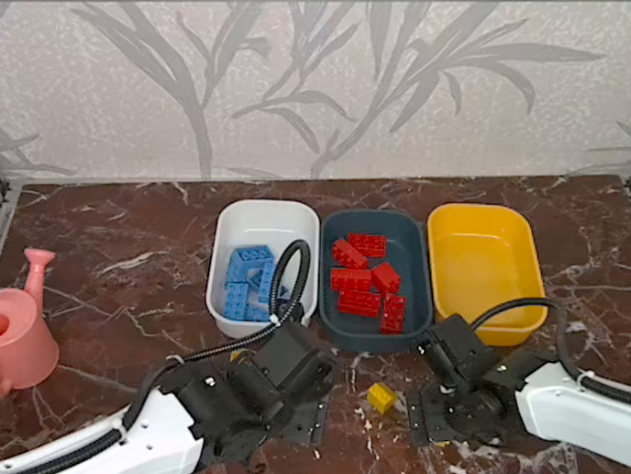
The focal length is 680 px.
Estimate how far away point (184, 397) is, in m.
0.56
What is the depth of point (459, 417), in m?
0.77
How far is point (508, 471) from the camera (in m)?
0.89
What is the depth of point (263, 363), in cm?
61.4
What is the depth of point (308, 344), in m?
0.61
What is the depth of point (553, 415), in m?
0.60
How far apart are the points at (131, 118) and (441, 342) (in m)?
0.69
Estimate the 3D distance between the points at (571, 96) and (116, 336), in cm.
84.9
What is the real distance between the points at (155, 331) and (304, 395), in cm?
46.3
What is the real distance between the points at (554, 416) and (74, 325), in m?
0.72
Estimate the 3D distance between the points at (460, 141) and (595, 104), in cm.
23.1
